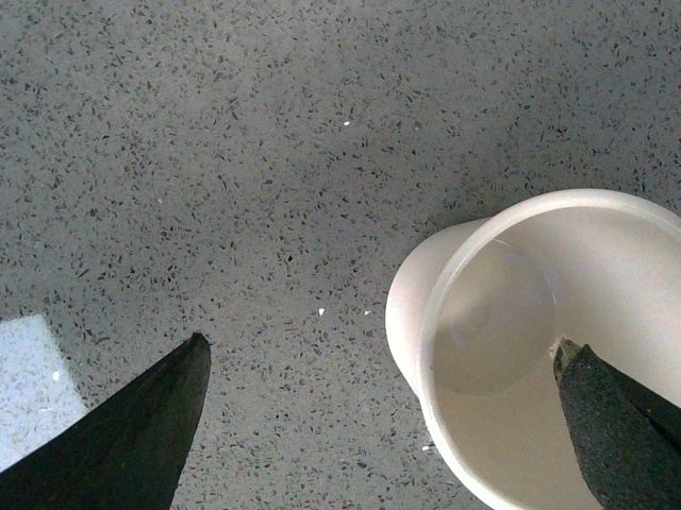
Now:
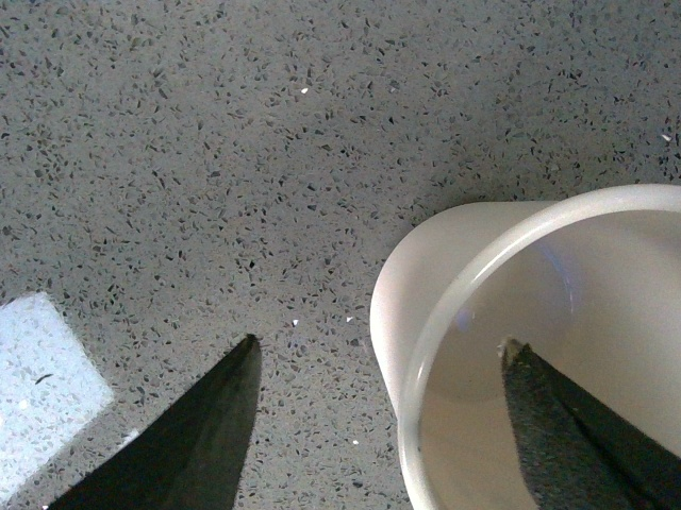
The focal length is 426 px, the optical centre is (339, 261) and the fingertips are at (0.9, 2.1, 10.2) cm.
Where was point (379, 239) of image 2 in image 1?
[397, 247]
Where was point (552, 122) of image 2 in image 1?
[543, 165]
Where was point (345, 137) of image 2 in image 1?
[376, 162]
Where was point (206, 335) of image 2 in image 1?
[245, 315]
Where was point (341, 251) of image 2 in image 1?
[364, 254]
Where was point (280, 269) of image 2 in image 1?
[313, 264]
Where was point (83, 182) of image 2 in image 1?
[161, 179]
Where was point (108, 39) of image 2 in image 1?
[197, 72]
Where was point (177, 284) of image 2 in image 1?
[225, 269]
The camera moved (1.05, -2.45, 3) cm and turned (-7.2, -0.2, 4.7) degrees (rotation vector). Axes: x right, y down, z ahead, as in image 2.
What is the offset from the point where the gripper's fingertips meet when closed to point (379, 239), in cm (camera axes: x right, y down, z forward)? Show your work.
Same point in image 1: (397, 247)
Lens distortion: small
Corrected for the turn = (397, 247) rotated by (7.2, 0.2, -4.7) degrees = (396, 188)
Shift in y = 188 - 239 = -51 px
Pixels from centre = 188 - 261 = -73 px
Depth = (focal length × move down - pixels from centre × move ahead) / shift = (426 × (-2.45) - (-73) × 3) / (-51) = (-1043.7 - (-219)) / (-51) = -824.7 / (-51) = 16.2 cm
Right of the camera = (x - centre x) × depth / focal length = (379 - 339) × 16.2 / 426 = 1.5 cm
Down from the camera = (y - centre y) × depth / focal length = (239 - 261) × 16.2 / 426 = -0.8 cm
From the fingertips = (right, down, depth) - fingertips = (1.5, -0.8, 16.2) - (0.9, 2.1, 10.2) = (0.6, -2.9, 6.0) cm
Between the fingers? no
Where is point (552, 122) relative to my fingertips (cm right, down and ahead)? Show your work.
Same point in image 1: (543, 165)
Lens distortion: small
Corrected for the turn = (543, 165) rotated by (7.2, 0.2, -4.7) degrees = (542, 89)
Shift in y = 89 - 122 = -33 px
Pixels from centre = 89 - 261 = -172 px
Depth = (focal length × move down - pixels from centre × move ahead) / shift = (426 × (-2.45) - (-172) × 3) / (-33) = (-1043.7 - (-516)) / (-33) = -527.7 / (-33) = 16.0 cm
Right of the camera = (x - centre x) × depth / focal length = (552 - 339) × 16.0 / 426 = 8.0 cm
Down from the camera = (y - centre y) × depth / focal length = (122 - 261) × 16.0 / 426 = -5.2 cm
From the fingertips = (right, down, depth) - fingertips = (8.0, -5.2, 16.0) - (0.9, 2.1, 10.2) = (7.1, -7.3, 5.8) cm
Between the fingers? no
